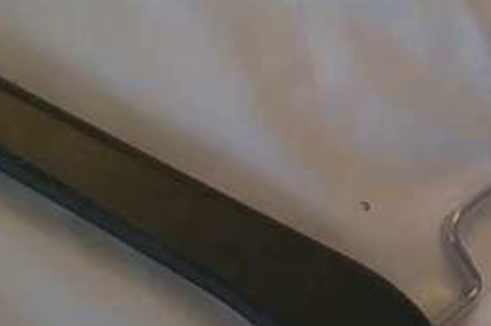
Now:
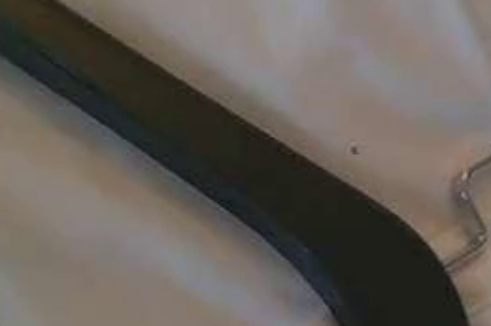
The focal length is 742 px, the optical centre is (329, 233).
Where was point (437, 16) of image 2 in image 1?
[456, 48]
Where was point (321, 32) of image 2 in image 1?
[325, 68]
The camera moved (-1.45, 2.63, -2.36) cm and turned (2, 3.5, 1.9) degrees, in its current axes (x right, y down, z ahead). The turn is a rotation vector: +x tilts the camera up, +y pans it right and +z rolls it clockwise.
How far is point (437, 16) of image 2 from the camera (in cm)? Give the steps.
In image 1: (456, 48)
Lens distortion: small
Without the rotation = (456, 48) rotated by (-2, -3.5, -1.9) degrees = (403, 73)
Shift in y = 73 - 16 = 57 px
Pixels from centre = 73 - 233 = -160 px
Depth = (focal length * move down - pixels from centre * move ahead) / shift = (742 * 2.63 - (-160) * (-2.36)) / 57 = (1951.46 - 377.6) / 57 = 1573.86 / 57 = 27.6 cm
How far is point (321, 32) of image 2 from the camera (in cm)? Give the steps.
In image 1: (325, 68)
Lens distortion: small
Without the rotation = (325, 68) rotated by (-2, -3.5, -1.9) degrees = (275, 96)
Shift in y = 96 - 32 = 64 px
Pixels from centre = 96 - 233 = -137 px
Depth = (focal length * move down - pixels from centre * move ahead) / shift = (742 * 2.63 - (-137) * (-2.36)) / 64 = (1951.46 - 323.32) / 64 = 1628.14 / 64 = 25.4 cm
